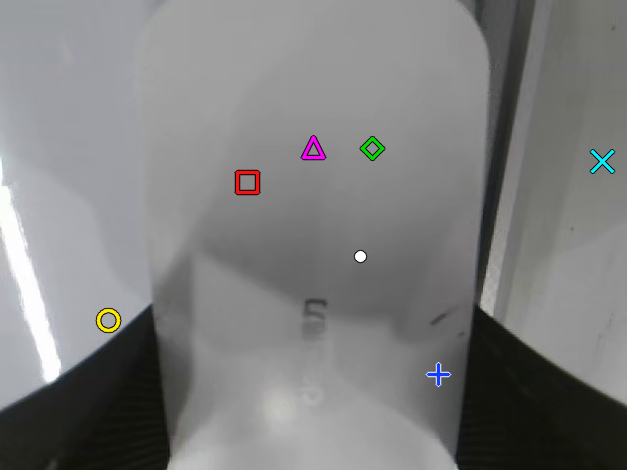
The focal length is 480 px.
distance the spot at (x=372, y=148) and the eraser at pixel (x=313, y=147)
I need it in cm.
1.0 centimeters
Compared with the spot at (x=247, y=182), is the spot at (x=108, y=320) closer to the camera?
no
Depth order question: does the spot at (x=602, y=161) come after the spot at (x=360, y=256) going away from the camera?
yes
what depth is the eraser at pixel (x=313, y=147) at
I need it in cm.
8.2 centimeters
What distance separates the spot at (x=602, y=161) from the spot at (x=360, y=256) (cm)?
9.2 centimeters
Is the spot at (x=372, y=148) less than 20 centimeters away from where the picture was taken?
yes
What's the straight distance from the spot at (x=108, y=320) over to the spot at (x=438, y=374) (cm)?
10.7 centimeters
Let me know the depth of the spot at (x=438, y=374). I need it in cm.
9.4 centimeters
